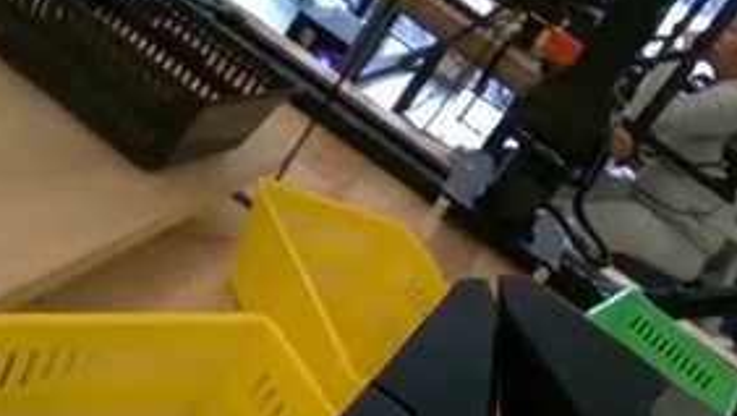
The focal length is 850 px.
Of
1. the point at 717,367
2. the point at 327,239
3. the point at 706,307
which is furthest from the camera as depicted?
the point at 706,307

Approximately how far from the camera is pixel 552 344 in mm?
84

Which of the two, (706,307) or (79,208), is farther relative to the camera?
(706,307)

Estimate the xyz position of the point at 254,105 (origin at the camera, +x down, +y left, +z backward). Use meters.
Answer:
(-0.057, 0.062, -0.470)

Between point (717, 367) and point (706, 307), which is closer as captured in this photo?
point (717, 367)

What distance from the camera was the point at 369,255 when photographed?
0.508 metres

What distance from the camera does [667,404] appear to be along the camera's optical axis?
7.0 centimetres

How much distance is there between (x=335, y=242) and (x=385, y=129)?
32.4cm

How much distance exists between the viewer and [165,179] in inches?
16.95

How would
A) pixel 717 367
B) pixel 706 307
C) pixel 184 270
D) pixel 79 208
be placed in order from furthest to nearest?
pixel 706 307, pixel 717 367, pixel 184 270, pixel 79 208

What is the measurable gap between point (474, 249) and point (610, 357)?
654 millimetres

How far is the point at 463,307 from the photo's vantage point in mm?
95

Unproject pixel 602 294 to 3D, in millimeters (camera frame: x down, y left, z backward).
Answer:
(78, -214, -765)

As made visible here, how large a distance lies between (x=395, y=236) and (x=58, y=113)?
0.650 feet

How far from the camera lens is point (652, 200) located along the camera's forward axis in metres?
2.069

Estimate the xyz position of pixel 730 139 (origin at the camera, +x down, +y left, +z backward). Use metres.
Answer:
(-0.166, -0.889, -2.021)

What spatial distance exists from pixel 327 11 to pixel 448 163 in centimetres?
289.3

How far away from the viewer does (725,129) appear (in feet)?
6.559

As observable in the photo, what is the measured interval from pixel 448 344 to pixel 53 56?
38.3 centimetres

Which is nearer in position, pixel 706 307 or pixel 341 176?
pixel 341 176

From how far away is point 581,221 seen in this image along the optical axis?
2.665ft

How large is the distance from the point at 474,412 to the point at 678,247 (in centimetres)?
212.2

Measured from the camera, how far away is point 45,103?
1.379 ft
